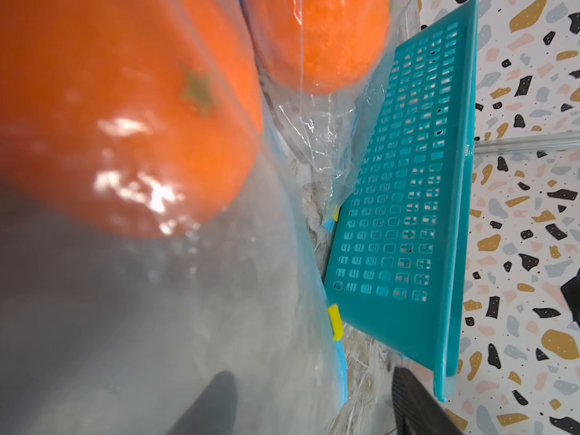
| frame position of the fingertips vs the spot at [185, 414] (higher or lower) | Higher |
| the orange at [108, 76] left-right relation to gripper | Left |
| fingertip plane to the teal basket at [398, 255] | 106 mm |
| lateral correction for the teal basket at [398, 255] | Right |
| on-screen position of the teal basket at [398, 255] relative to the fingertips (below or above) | Above |
